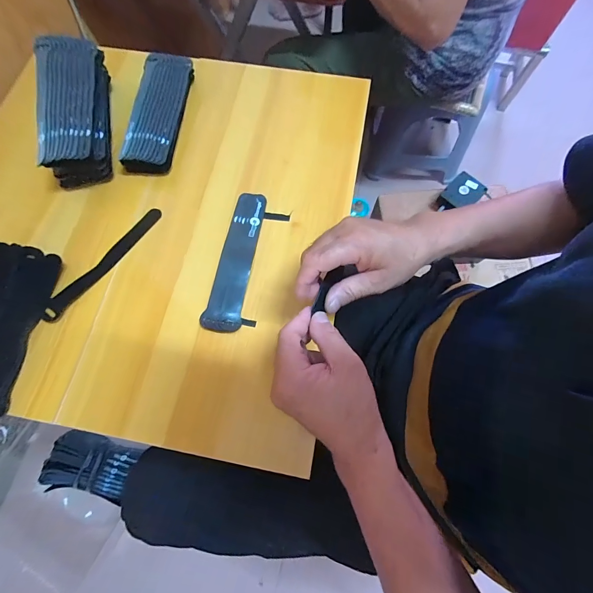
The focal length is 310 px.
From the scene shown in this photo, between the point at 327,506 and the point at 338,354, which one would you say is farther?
the point at 327,506

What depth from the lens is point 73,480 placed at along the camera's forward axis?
70.3 centimetres

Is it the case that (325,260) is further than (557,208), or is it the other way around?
(557,208)

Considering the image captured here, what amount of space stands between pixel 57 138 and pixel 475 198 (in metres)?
0.776

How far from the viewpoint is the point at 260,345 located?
0.389 metres

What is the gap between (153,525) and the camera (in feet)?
1.165

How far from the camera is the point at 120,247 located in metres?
0.428

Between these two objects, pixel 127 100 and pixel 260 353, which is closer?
pixel 260 353

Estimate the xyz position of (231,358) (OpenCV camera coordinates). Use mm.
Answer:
(-80, 77, 385)

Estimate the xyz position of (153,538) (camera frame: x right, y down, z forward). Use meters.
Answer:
(-0.165, 0.280, 0.359)

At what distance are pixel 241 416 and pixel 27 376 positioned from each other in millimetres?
258

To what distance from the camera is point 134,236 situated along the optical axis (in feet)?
1.426

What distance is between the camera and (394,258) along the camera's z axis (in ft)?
0.945

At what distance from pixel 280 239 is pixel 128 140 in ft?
0.857

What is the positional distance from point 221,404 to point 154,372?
0.089m

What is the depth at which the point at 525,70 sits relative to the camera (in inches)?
39.64

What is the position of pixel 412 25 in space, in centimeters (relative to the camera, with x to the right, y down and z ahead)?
(19.3, -45.0, 51.7)

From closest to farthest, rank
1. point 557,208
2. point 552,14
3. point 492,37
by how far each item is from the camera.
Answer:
point 557,208 < point 492,37 < point 552,14

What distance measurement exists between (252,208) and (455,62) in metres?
0.534

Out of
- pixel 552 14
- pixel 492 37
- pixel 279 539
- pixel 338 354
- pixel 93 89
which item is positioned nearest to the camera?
pixel 338 354

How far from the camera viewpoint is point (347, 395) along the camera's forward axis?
25.0cm

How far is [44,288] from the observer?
39.4cm

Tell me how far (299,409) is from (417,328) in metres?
0.223
